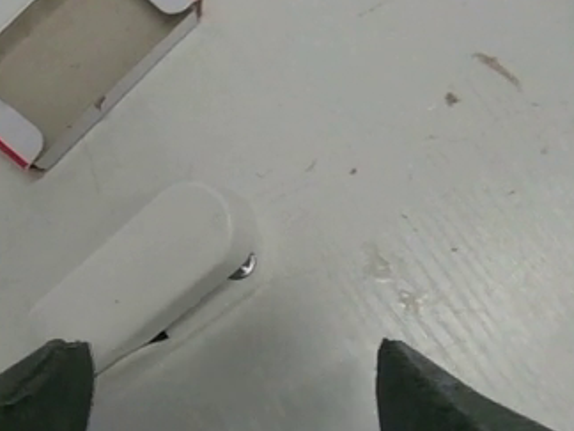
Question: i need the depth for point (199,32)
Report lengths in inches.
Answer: About 8.4 inches

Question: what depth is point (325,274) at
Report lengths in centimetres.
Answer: About 19.6 centimetres

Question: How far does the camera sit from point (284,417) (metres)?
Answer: About 0.186 metres

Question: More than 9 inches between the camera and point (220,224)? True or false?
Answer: False

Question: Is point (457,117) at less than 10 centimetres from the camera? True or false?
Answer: False

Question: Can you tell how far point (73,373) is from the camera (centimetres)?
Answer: About 13.2 centimetres

